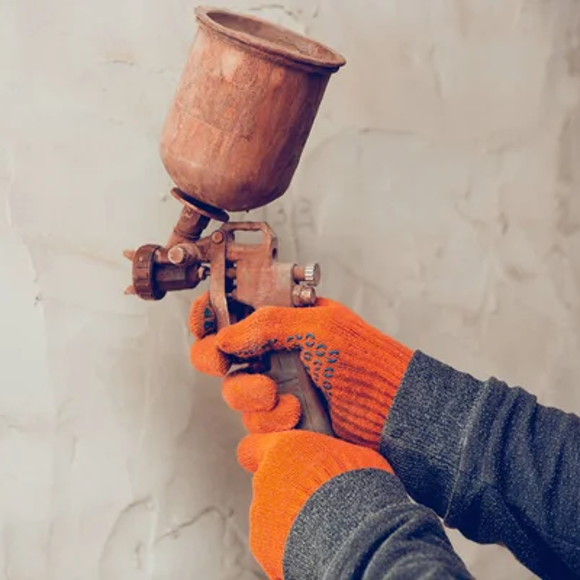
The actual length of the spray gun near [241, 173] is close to 0.292 m.
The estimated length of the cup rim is 0.105 m.
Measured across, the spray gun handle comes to 0.025 m.
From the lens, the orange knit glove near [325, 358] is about 0.896 m away.
